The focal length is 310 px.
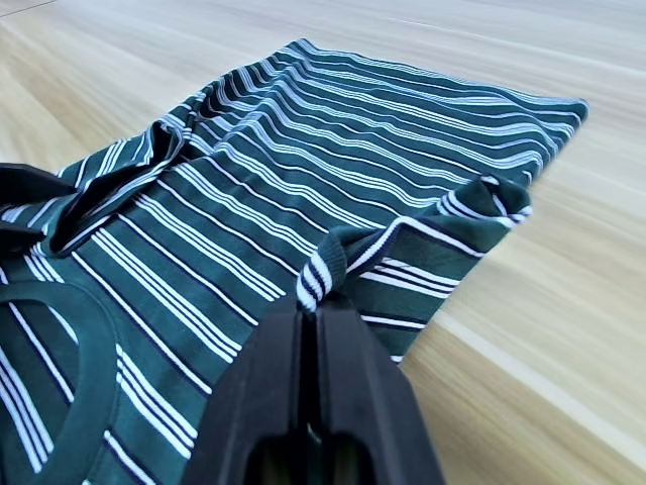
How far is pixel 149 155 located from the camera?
222mm

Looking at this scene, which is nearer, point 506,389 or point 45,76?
point 506,389

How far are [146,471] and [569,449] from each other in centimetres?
16.5

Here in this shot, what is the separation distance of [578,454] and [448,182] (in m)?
0.15

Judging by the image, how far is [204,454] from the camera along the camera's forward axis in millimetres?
55

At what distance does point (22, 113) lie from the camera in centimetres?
32.5

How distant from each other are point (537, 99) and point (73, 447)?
0.35 metres

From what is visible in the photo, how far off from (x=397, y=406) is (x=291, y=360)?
0.02 meters

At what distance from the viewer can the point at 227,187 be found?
206 millimetres

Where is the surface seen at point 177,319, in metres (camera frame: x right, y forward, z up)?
(-0.072, 0.153, -0.030)

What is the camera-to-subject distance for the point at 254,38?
1.220 feet

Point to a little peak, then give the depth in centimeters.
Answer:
(403, 253), 10.9 centimeters

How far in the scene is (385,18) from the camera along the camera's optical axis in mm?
373

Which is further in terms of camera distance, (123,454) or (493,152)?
(493,152)

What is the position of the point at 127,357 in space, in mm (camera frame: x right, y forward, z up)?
(-91, 145, -46)

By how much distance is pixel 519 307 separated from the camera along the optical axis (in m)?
0.15

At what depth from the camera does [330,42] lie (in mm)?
345

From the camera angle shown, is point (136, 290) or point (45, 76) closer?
point (136, 290)
